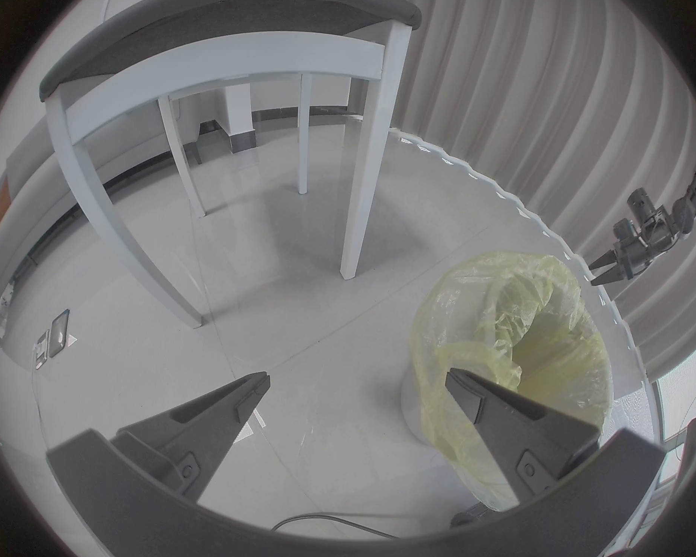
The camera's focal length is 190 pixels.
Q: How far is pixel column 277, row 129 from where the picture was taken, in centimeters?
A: About 112 centimeters.
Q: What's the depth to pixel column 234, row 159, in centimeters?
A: About 77 centimeters.
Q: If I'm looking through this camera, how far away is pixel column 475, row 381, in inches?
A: About 3 inches.
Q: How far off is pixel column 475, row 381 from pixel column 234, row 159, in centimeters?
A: About 112 centimeters.
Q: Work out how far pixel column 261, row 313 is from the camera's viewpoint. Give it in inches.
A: About 14 inches.
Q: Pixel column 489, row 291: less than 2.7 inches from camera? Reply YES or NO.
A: NO.
